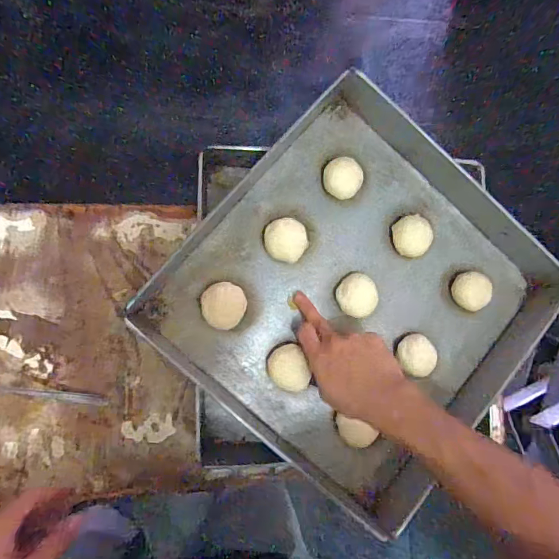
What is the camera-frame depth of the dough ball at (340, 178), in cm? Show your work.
Edge pixels: (342, 156), (342, 200)
Physical size parallel to the image plane ≈ 6.1 cm
Apparent size = 200 - 156 = 44 px
Focal length ≈ 410 px
Distance = focal length · physical size / apparent size = 410 · 6.1 / 44 = 56.8 cm
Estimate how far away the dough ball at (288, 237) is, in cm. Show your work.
Edge pixels: (285, 217), (285, 263)
Physical size parallel to the image plane ≈ 6.1 cm
Apparent size = 263 - 217 = 46 px
Distance = focal length · physical size / apparent size = 410 · 6.1 / 46 = 54.4 cm
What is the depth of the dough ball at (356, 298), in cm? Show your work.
Edge pixels: (357, 272), (357, 318)
Physical size parallel to the image plane ≈ 6.3 cm
Apparent size = 318 - 272 = 46 px
Distance = focal length · physical size / apparent size = 410 · 6.3 / 46 = 56.2 cm
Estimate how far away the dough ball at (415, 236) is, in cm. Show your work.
Edge pixels: (412, 214), (412, 259)
Physical size parallel to the image plane ≈ 6.3 cm
Apparent size = 259 - 214 = 45 px
Distance = focal length · physical size / apparent size = 410 · 6.3 / 45 = 57.4 cm
